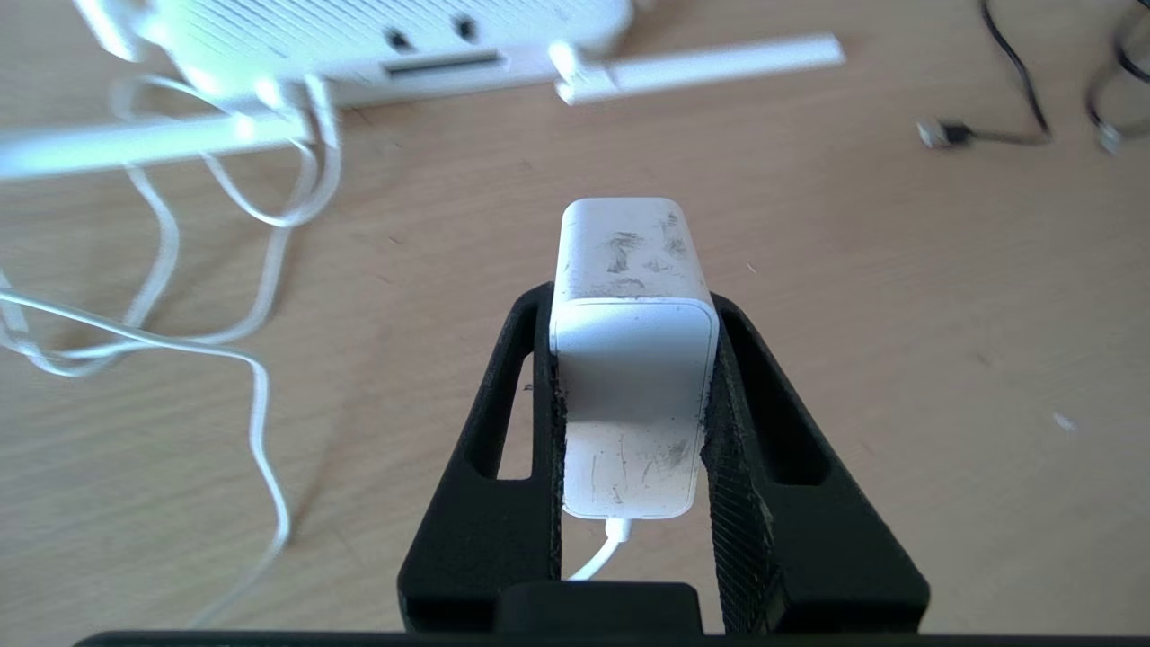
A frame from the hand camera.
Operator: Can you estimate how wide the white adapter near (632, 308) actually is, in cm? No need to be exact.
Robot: About 3 cm.
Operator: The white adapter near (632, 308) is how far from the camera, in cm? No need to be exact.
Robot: About 10 cm.
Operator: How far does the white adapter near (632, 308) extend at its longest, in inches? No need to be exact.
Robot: About 3 in.
